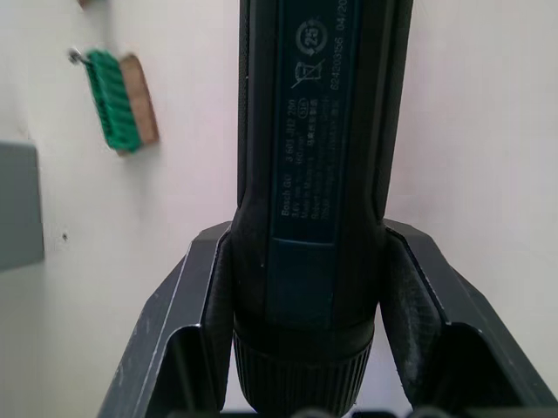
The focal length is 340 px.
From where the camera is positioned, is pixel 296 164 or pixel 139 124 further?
pixel 139 124

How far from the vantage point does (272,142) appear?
0.066 meters

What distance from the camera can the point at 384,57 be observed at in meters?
0.063

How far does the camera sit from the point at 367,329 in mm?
81

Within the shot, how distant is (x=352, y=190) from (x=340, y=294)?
0.077 feet

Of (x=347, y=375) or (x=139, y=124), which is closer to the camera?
(x=347, y=375)

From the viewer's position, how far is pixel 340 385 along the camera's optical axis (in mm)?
81

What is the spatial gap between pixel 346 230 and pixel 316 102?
0.084 feet

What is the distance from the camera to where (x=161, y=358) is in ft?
0.179

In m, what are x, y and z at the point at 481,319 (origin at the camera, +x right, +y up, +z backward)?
(0.035, -0.020, -0.059)

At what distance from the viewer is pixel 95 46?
0.581ft

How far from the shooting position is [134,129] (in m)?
0.163

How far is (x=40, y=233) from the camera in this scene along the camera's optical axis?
20.7 centimetres

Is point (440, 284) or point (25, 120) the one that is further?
point (25, 120)

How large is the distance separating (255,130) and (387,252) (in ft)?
0.137

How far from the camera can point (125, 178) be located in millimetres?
174

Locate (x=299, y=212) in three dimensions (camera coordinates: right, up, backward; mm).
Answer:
(4, -1, -68)

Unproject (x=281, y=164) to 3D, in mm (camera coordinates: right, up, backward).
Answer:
(0, 8, -66)

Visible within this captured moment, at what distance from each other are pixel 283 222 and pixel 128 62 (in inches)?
5.54

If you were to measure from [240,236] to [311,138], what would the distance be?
0.027 m
